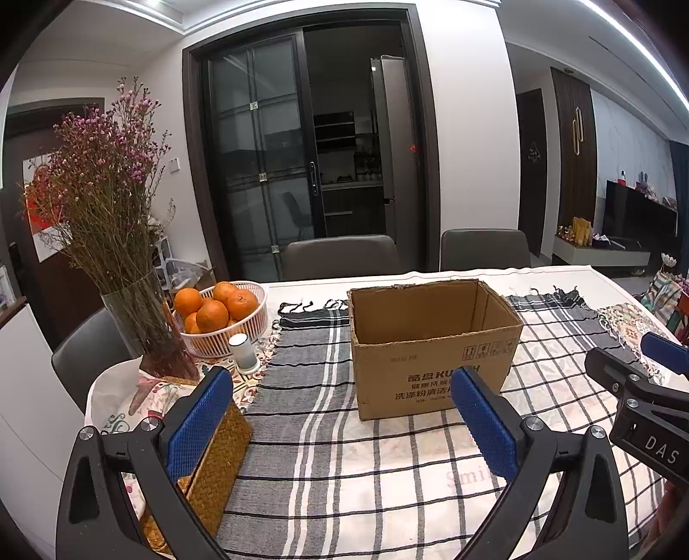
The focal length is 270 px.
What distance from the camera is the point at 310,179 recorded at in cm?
152.5

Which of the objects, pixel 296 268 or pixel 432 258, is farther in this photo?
pixel 432 258

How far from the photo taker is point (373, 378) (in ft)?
1.04

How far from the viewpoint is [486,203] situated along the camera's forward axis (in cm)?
142.1

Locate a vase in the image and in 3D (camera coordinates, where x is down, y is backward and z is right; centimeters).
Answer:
[142,327], at (5.7, -34.8, -33.2)

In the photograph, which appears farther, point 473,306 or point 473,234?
point 473,234

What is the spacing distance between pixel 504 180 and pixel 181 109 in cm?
215.2

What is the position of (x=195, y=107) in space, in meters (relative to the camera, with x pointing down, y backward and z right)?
(-1.218, -1.225, -0.962)

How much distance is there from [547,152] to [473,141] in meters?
1.83

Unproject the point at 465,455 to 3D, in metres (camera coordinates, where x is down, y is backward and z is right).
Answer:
(0.221, -0.283, 0.169)

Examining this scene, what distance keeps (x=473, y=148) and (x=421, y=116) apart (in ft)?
1.18

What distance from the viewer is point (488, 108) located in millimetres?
1127

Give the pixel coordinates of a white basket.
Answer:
(224, 340)

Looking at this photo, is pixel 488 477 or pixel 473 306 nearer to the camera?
pixel 488 477

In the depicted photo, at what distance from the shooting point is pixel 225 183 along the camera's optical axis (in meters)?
1.56

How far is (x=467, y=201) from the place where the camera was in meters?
1.43

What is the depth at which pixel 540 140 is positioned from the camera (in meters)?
2.03

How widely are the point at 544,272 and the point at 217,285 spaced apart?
1.01 meters

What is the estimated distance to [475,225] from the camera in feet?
4.91
